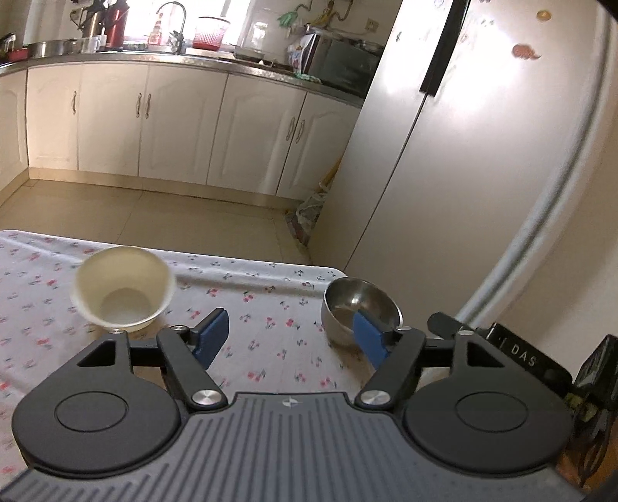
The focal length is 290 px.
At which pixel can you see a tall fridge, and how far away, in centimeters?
(443, 174), 54.5 centimeters

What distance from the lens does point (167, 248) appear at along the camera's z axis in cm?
106.4

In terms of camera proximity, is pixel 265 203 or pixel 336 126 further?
pixel 265 203

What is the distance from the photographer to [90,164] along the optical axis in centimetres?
115.6

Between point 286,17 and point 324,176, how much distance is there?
991mm

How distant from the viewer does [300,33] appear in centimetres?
135.2

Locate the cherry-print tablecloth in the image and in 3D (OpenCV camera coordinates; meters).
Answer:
(270, 301), at (-0.032, 0.062, 0.319)

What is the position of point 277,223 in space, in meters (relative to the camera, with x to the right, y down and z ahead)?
(-0.109, -0.116, 1.460)

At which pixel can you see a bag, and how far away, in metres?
[309, 212], 1.322 metres

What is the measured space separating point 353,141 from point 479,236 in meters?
0.69

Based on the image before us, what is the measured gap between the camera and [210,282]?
1.026 feet

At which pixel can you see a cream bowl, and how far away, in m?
(123, 290), 0.258 m

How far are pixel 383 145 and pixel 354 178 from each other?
7.21 inches

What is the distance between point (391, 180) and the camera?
74.5 cm

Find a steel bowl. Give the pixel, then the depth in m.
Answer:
(347,297), 0.321 m

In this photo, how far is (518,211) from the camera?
35.1 centimetres

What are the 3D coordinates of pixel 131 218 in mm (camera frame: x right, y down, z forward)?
(-751, -123, 1136)

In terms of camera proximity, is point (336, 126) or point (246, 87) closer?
point (246, 87)

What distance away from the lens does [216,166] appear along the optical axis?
1.34 m

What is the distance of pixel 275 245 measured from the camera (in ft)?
4.30

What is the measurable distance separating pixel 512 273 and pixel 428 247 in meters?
0.33

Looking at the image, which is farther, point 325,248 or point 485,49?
point 325,248
